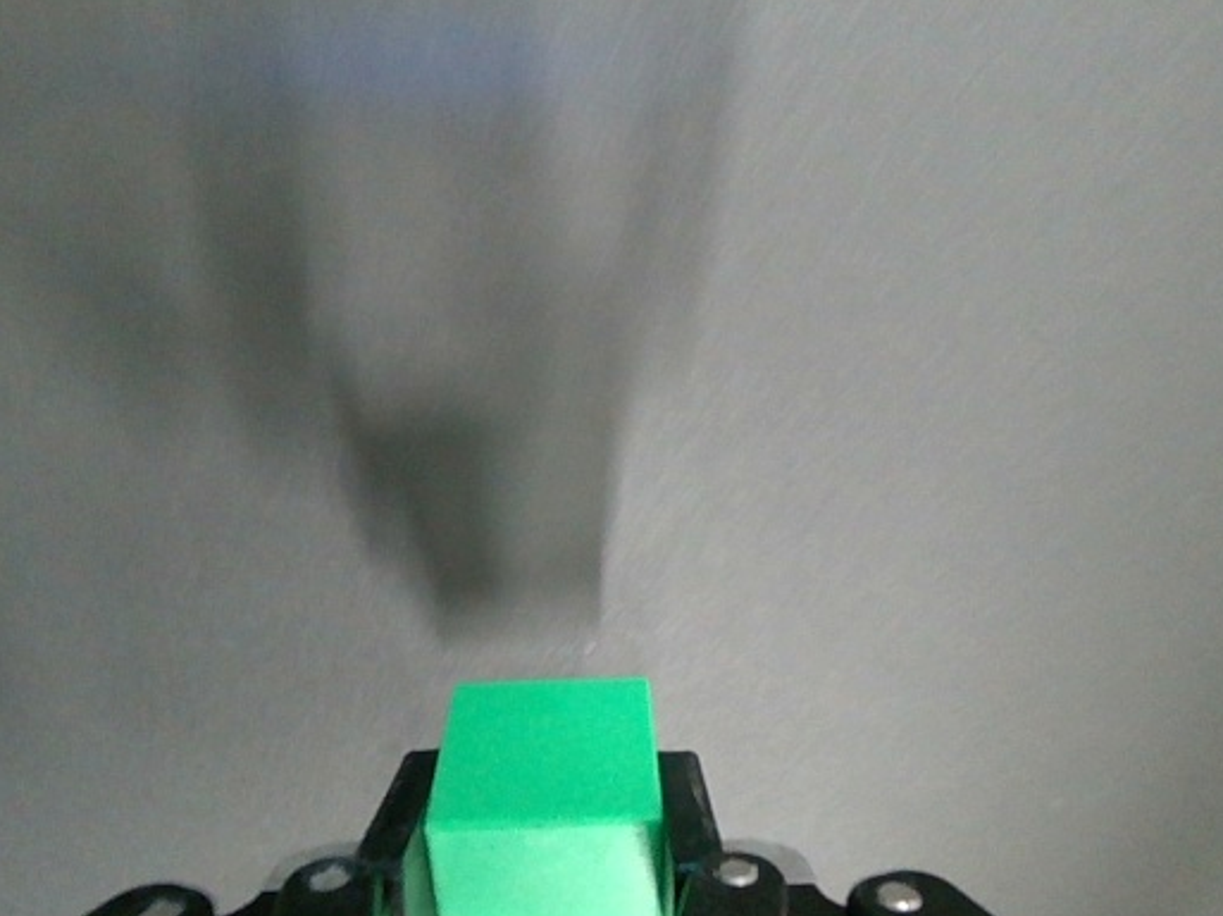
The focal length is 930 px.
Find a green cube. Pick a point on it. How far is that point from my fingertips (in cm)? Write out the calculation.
Where the fingertips would meet: pixel (555, 844), depth ≈ 16.4 cm
Green cube: pixel (549, 831), depth ≈ 13.2 cm
Ahead = object depth - fingertip depth = 13.2 - 16.4 = -3.2 cm
Right of the fingertips ≈ 0.1 cm
Down from the fingertips ≈ -1.4 cm
Distance = sqrt(ahead^2 + right^2 + down^2) = sqrt((-3.2)^2 + 0.1^2 + (-1.4)^2) = 3.5 cm
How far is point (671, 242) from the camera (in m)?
0.161
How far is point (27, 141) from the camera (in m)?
0.143
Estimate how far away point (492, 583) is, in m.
0.190
